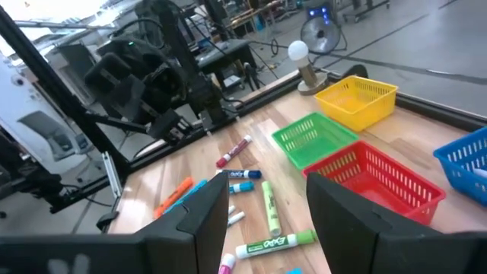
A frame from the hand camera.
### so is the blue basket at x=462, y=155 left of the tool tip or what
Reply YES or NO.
NO.

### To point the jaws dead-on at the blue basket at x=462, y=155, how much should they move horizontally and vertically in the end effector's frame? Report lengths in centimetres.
Right: 27.3 cm, down: 7.7 cm.

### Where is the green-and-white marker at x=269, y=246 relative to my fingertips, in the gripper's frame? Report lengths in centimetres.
Right: 2.6 cm, down: 21.5 cm, forward: 18.2 cm.

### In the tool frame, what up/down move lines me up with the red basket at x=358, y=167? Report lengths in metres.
Down: 0.132 m.

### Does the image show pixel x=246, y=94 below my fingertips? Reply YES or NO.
NO.

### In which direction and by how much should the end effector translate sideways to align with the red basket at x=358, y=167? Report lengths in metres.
Right: 0.177 m.

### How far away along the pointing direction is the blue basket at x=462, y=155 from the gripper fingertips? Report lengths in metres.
0.195 m.

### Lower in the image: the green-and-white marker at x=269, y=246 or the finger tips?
The green-and-white marker at x=269, y=246.

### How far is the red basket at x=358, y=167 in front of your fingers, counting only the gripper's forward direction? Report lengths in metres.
0.269 m.

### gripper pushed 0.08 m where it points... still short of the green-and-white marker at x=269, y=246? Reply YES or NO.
YES.

